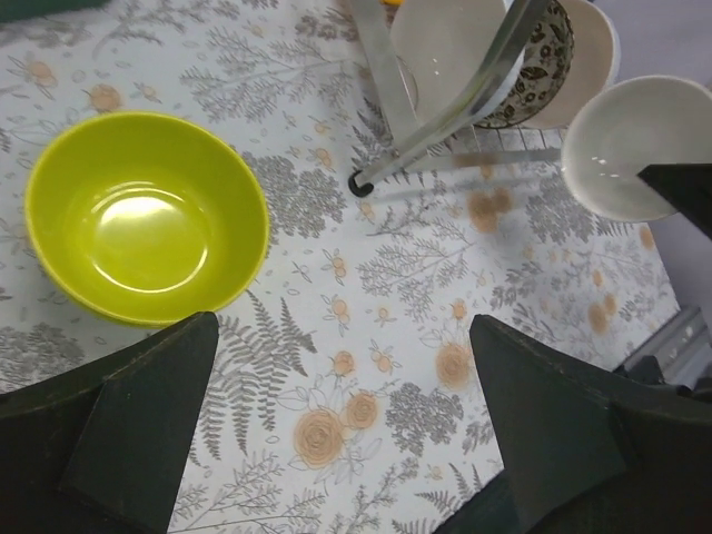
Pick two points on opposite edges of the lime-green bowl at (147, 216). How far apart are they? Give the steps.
Physical span ≈ 11.0 cm
Edges: (36, 249), (257, 183)
Span in pixels = √((257 - 36)² + (249 - 183)²) = 231 px
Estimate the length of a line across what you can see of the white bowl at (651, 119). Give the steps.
Physical span ≈ 11.5 cm
Edges: (636, 78), (636, 220)
Span in pixels = 220 - 78 = 142 px
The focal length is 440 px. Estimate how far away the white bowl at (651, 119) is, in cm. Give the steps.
Distance from the camera = focal length · physical span / span in pixels = 440 · 11.5 / 142 = 35.6 cm
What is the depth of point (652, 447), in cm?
6.1
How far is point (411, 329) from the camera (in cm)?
38.2
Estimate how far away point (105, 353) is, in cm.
25.8
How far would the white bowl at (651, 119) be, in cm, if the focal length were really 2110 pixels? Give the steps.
Distance from the camera = focal length · physical span / span in pixels = 2110 · 11.5 / 142 = 170.9 cm
